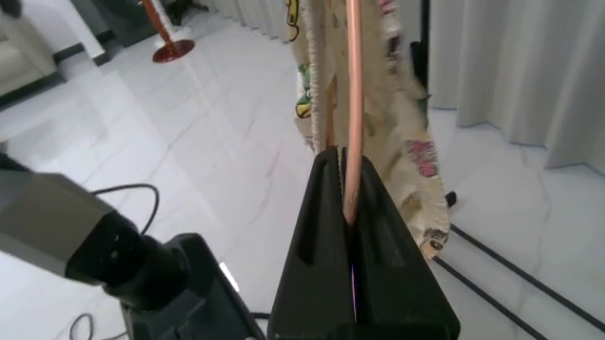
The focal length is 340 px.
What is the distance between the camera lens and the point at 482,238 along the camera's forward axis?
3.853 feet

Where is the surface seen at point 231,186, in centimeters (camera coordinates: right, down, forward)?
(-34.3, 7.9, 165.9)

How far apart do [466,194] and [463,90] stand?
1.525ft

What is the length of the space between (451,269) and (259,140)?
115.4 cm

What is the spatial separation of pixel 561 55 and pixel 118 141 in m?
2.365

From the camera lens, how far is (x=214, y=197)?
5.363 ft

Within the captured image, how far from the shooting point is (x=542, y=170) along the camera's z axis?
1.294 meters

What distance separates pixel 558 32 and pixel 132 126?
7.691ft

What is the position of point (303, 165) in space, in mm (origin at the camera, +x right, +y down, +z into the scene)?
(4, -23, 1642)

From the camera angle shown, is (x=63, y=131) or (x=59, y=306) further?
(x=63, y=131)

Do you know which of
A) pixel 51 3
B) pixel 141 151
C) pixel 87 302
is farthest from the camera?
pixel 51 3

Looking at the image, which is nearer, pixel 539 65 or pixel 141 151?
pixel 539 65

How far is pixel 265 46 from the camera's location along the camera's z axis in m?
2.681

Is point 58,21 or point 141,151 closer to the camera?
point 141,151

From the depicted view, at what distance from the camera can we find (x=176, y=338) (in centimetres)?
43.6

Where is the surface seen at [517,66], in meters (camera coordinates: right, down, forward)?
(0.810, -0.390, 1.244)

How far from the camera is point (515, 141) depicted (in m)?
1.406

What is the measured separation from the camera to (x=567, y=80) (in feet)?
3.665

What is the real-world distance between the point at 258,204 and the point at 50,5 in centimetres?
323.8

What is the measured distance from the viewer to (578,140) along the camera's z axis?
3.898ft

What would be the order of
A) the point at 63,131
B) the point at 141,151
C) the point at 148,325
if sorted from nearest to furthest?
the point at 148,325 → the point at 141,151 → the point at 63,131

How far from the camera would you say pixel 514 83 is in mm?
1291

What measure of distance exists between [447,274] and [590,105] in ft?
2.434
